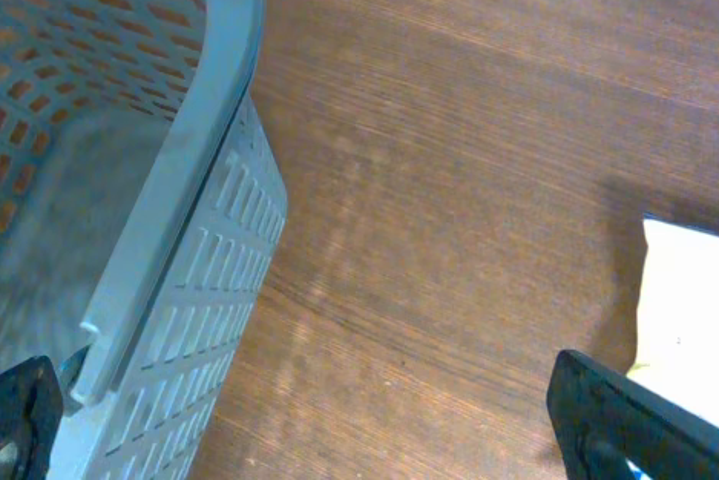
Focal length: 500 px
**What side-to-side motion aligns the claw with the grey basket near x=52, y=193 (meters)?**
left: 0.227

**how much further forward from the gripper tips to the grey basket
In meters, please. Number only.**
0.328

